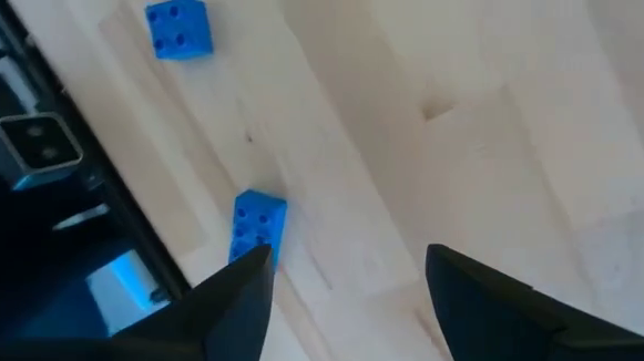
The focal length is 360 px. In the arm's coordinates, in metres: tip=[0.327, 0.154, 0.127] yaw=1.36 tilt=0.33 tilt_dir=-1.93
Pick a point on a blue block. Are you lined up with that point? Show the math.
Blue block: at (177, 20)
Spot straight below the gripper: (407, 165)
Error right in the picture: about -0.145 m
Error up in the picture: about 0.089 m
Picture right, in the arm's axes = (cos(yaw), sin(yaw)) = (cos(1.36), sin(1.36)) = (0.209, 0.978)
Picture up, in the arm's axes = (-sin(yaw), cos(yaw)) = (-0.978, 0.209)
Move = error right * picture right + error up * picture up = -0.145 * (0.209, 0.978) + 0.089 * (-0.978, 0.209) = (-0.117, -0.123) m
Goal = tip + move = (0.327, 0.154) + (-0.117, -0.123) = (0.210, 0.031) m
Distance to move = sqrt((-0.117)^2 + (-0.123)^2) = 0.170 m
Lined up (within 0.02 m)? 0.170 >= 0.02, so no
